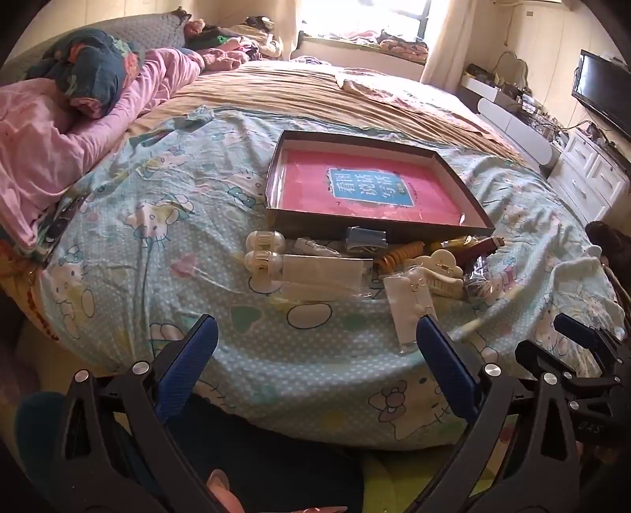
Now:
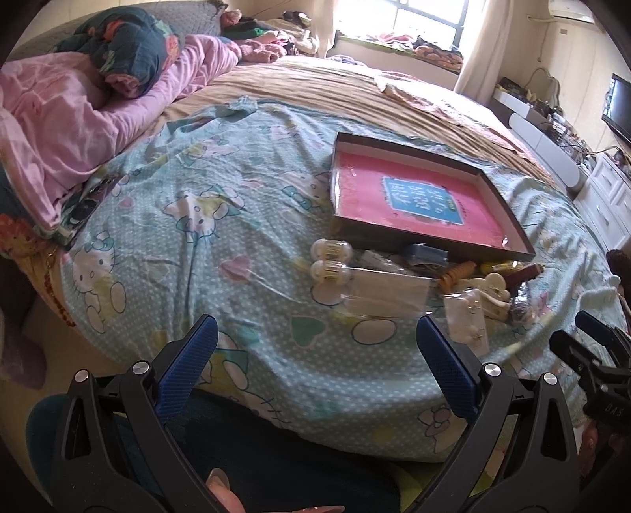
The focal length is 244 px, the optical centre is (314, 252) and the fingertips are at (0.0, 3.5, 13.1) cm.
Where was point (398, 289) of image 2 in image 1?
[330, 272]
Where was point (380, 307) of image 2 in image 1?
[313, 292]
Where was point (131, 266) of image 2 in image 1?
[97, 274]
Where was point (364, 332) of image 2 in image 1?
[299, 317]
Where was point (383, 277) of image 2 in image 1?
[313, 261]
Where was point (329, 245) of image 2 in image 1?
[261, 236]
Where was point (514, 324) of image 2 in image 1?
[471, 301]
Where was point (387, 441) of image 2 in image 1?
[338, 427]
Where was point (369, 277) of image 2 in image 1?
[299, 262]
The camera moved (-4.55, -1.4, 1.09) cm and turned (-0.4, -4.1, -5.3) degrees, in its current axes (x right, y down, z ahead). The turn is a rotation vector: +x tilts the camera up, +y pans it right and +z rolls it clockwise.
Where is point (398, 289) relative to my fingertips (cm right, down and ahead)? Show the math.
Match in image 1: (330, 272)
Lens distortion: too large to triangulate
Estimated depth ≈ 19.8 cm
Right of the camera ≈ 7.1 cm
Down from the camera ≈ 3.2 cm
Offset = (right, down, depth) - fingertips = (7.1, 3.2, 19.8) - (0.0, 3.5, 13.1) = (7.1, -0.3, 6.7) cm
Between the fingers? no
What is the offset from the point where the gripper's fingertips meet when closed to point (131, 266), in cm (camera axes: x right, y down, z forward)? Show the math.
Match in image 1: (97, 274)
Lens distortion: too large to triangulate
Estimated depth ≈ 20.9 cm
Right of the camera ≈ -19.8 cm
Down from the camera ≈ 1.6 cm
Offset = (right, down, depth) - fingertips = (-19.8, 1.6, 20.9) - (0.0, 3.5, 13.1) = (-19.8, -1.9, 7.8) cm
Between the fingers? no
